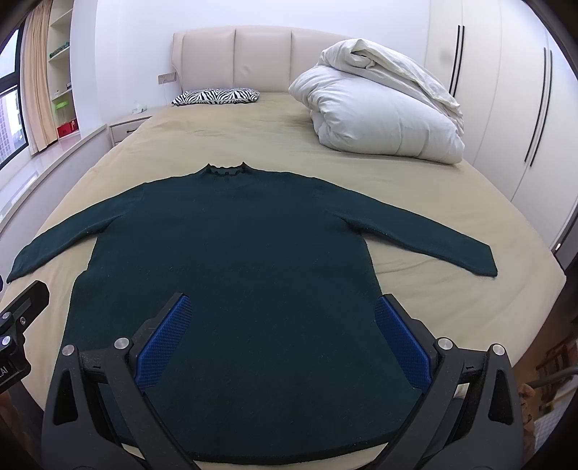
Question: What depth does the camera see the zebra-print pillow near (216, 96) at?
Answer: The zebra-print pillow near (216, 96) is at a depth of 48.3 in.

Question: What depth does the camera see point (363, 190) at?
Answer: Point (363, 190) is at a depth of 19.2 in.

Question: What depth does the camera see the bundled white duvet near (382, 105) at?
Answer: The bundled white duvet near (382, 105) is at a depth of 21.3 in.

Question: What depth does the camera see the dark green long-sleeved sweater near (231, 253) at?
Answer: The dark green long-sleeved sweater near (231, 253) is at a depth of 12.6 in.

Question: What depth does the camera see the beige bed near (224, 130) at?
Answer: The beige bed near (224, 130) is at a depth of 30.0 in.

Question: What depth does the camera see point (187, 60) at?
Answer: Point (187, 60) is at a depth of 49.4 in.

